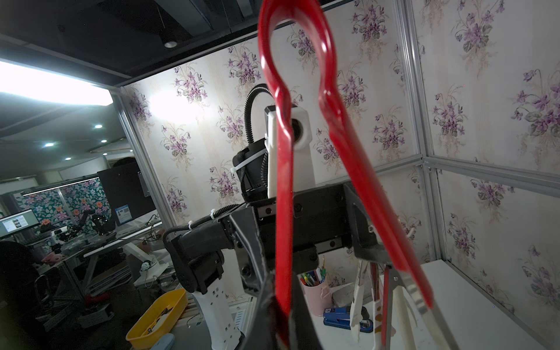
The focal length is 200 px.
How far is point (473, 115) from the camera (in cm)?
52.4
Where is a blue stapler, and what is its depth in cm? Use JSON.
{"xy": [335, 315], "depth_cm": 64.4}
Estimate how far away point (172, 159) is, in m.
0.780
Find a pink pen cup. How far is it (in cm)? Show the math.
Pixel: (318, 294)
Endpoints: (315, 285), (322, 313)
Size in pixels = sqrt((322 - 315)^2 + (313 - 285)^2) = 29 px
Real size ≈ 10.3 cm
Depth = focal length * real size / size in pixels = 200 * 10.3 / 29 = 71.0 cm
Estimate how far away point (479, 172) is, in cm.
50.6
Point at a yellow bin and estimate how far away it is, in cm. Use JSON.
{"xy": [176, 303], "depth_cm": 93.2}
